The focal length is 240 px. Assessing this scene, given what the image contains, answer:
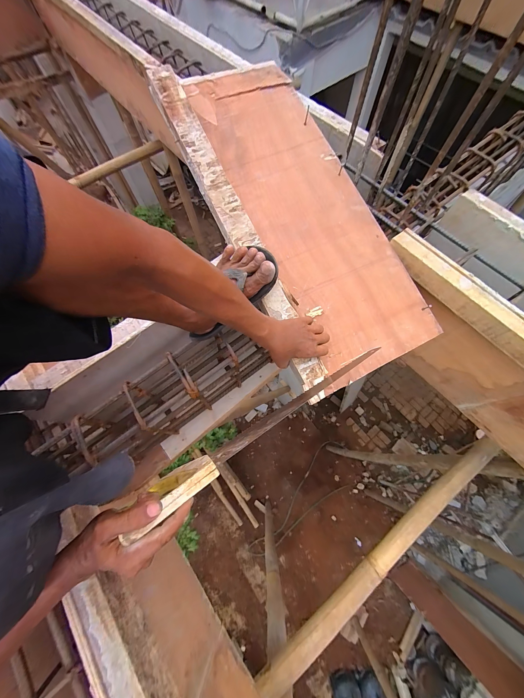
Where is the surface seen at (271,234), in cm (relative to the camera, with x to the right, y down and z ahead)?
(2.1, -25.9, 55.2)

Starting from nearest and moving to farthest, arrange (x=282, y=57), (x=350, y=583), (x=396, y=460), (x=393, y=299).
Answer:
1. (x=393, y=299)
2. (x=350, y=583)
3. (x=396, y=460)
4. (x=282, y=57)

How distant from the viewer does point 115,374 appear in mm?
534

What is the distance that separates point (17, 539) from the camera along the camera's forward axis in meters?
0.15

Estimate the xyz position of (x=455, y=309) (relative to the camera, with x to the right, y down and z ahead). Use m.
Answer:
(0.425, -0.088, 0.536)

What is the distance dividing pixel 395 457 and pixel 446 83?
1.80 meters

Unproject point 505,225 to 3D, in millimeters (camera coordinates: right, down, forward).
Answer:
(568, -287, 568)

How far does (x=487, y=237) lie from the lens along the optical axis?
1.973 feet

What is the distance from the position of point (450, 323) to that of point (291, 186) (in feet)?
1.66

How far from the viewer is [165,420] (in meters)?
0.54

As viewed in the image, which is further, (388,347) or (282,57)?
(282,57)

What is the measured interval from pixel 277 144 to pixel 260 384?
622mm

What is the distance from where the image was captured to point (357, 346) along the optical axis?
1.699 feet

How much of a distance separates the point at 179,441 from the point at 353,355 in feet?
1.69

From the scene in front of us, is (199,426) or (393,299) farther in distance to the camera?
(199,426)

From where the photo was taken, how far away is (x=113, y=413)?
21.79 inches

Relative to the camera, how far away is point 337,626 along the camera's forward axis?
2.285 feet

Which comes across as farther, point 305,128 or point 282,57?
point 282,57

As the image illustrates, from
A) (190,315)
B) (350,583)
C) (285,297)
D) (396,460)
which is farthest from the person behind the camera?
(396,460)

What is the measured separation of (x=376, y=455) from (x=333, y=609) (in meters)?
1.39

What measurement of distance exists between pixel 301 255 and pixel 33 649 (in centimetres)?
92.2

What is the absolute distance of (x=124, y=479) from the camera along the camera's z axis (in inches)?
9.46

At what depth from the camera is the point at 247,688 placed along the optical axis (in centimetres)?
50.9
